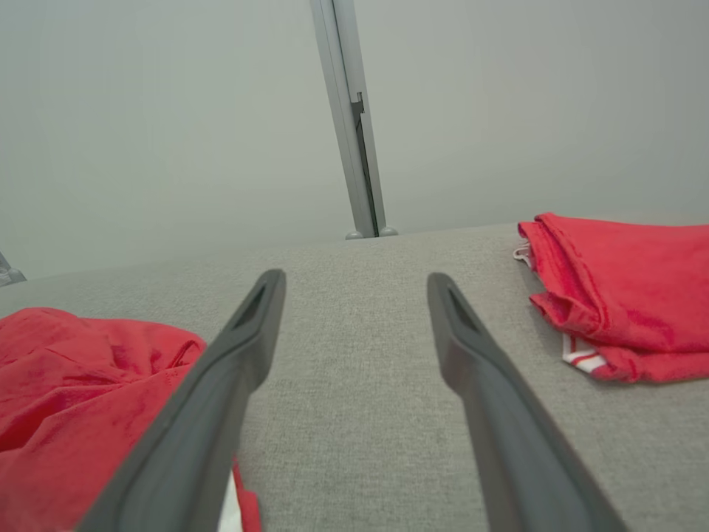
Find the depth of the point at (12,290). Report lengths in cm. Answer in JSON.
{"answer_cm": 53.3}
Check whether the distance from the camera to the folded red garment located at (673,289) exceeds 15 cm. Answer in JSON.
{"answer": true}
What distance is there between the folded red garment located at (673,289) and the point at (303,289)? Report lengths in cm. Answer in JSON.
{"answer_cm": 28.8}
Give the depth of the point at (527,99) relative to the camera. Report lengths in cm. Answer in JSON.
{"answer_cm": 58.0}
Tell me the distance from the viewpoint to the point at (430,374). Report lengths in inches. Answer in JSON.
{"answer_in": 9.2}
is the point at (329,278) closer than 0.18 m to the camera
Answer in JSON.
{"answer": false}
